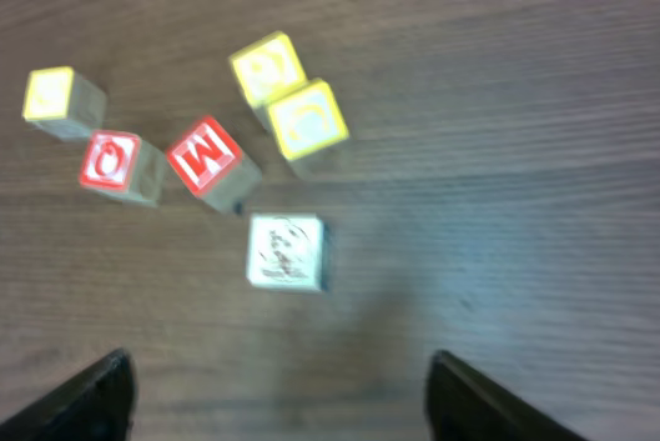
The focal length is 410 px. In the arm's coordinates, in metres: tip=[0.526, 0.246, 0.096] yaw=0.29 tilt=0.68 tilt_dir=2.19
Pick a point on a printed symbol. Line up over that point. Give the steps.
Printed symbol: pixel (285, 251)
Spot straight below the gripper: (331, 341)
Offset right in the picture ≈ -0.015 m
Offset up in the picture ≈ 0.038 m
Picture right, in the arm's axes = (cos(yaw), sin(yaw)) = (cos(0.29), sin(0.29)) = (0.958, 0.286)
Picture up, in the arm's axes = (-sin(yaw), cos(yaw)) = (-0.286, 0.958)
Move = offset right × picture right + offset up × picture up = -0.015 × (0.958, 0.286) + 0.038 × (-0.286, 0.958) = (-0.025, 0.032) m
New position = tip + move = (0.526, 0.246) + (-0.025, 0.032) = (0.501, 0.278) m
Distance to move = √((-0.025)² + 0.032²) = 0.041 m
Lined up already (within 0.02 m)? 0.041 ≥ 0.02, so no
